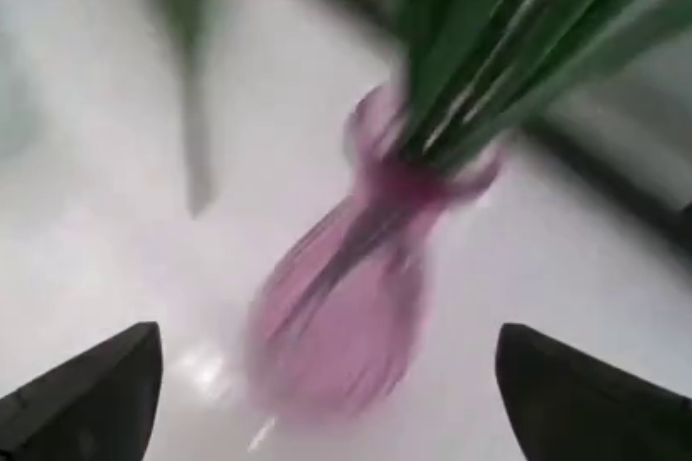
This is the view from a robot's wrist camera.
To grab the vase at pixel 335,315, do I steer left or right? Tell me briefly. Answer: Right, that's it.
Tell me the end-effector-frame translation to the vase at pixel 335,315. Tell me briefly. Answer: It's 0.015 m right, 0.062 m down and 0.137 m forward.
